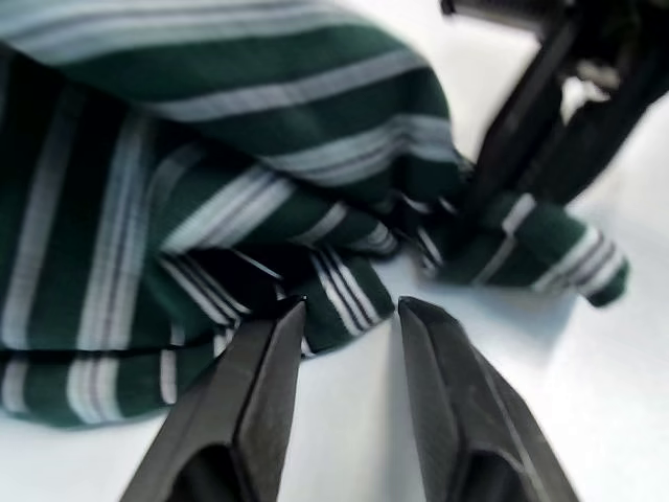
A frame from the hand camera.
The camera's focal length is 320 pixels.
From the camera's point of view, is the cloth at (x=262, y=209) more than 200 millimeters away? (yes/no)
No

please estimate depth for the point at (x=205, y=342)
About 100 millimeters.

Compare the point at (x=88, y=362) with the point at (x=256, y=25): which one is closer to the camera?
The point at (x=256, y=25) sits closer.

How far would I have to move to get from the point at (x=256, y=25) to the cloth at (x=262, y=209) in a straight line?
About 38 millimeters, straight-line.

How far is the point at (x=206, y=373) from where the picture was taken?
That's 63 millimeters.

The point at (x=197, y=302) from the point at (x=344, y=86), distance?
Roughly 71 millimeters.

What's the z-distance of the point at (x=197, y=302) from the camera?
It's about 94 millimeters away.

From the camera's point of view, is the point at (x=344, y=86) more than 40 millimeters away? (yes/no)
Yes

